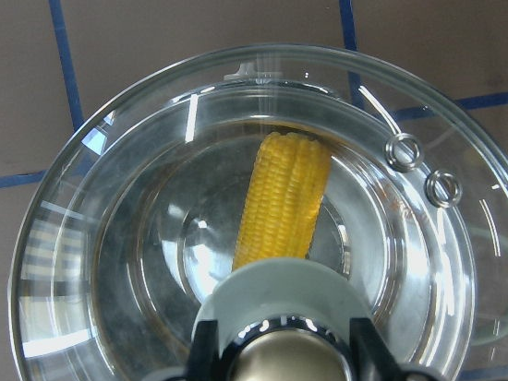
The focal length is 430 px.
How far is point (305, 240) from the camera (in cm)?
28.6
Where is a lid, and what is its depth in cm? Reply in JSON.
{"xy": [429, 225], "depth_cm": 23.9}
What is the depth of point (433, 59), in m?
0.35
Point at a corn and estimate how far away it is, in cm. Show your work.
Location: (291, 166)
Edge pixels: (247, 196), (317, 214)
Apparent size = √((317 − 247)² + (214 − 196)²) = 72 px
Physical size ≈ 4.8 cm
Depth = focal length × physical size / apparent size = 430 × 4.8 / 72 = 28.7 cm
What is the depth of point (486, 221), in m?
0.21
